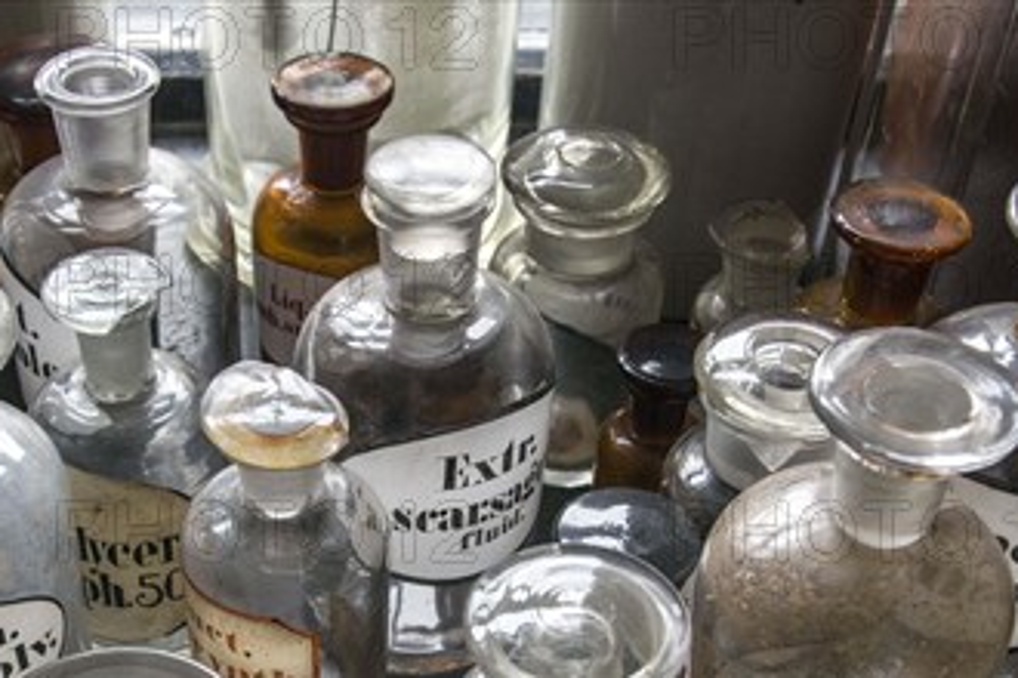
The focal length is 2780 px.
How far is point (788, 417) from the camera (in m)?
0.831
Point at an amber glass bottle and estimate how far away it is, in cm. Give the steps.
Location: (316, 192)
Opposite edges: (279, 362), (347, 53)
Span in pixels = √((347 - 279)² + (362 - 53)²) = 316 px
Actual span ≈ 10.5 cm
Distance from the camera = focal length · actual span / span in pixels = 2780 · 10.5 / 316 = 92.4 cm
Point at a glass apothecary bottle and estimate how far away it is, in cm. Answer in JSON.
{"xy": [846, 639], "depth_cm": 79.7}
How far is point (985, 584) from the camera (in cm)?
78.7
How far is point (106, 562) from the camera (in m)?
0.893
